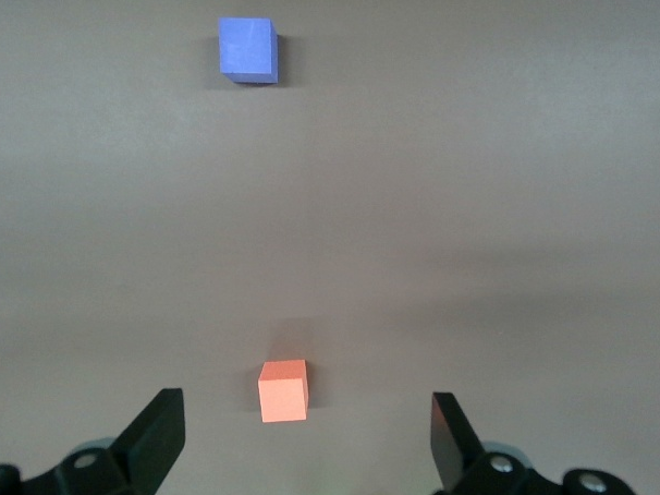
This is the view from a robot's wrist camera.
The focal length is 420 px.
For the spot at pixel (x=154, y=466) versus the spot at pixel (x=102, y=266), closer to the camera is the spot at pixel (x=154, y=466).
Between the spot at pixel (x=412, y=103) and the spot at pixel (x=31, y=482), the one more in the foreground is the spot at pixel (x=31, y=482).
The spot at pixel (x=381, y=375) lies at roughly 0.63 m from the camera.
